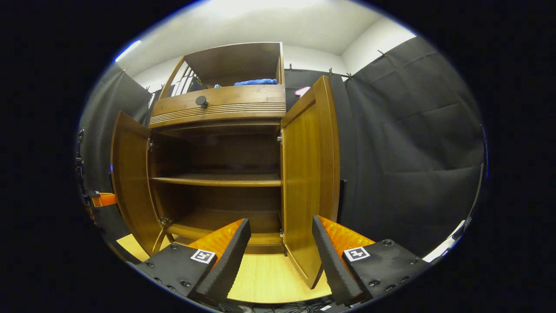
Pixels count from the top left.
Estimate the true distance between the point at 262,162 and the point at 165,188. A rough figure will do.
542 mm
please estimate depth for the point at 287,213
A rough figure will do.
401 mm
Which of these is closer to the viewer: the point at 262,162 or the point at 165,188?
the point at 165,188
